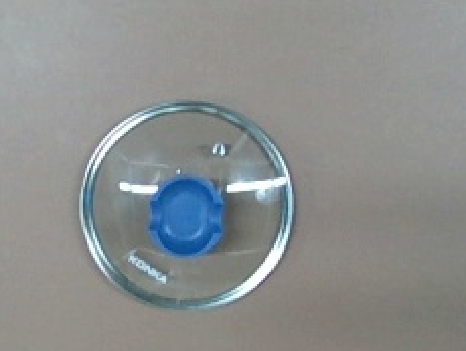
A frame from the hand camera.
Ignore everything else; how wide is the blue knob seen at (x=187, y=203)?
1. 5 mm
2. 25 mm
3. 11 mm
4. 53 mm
4. 53 mm

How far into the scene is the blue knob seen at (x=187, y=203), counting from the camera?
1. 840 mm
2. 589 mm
2. 589 mm

